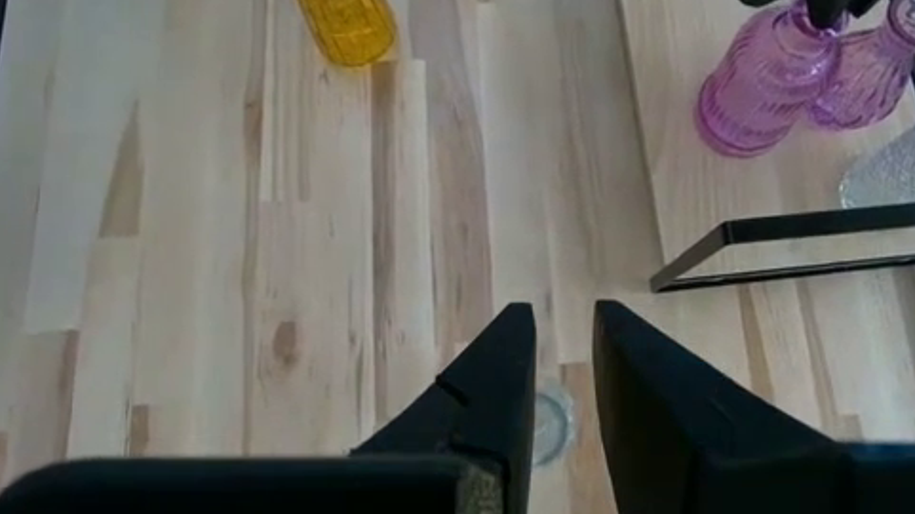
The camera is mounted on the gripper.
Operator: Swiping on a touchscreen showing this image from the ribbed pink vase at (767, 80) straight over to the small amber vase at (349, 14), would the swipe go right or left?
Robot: left
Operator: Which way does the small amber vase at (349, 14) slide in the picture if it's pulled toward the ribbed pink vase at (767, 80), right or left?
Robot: right
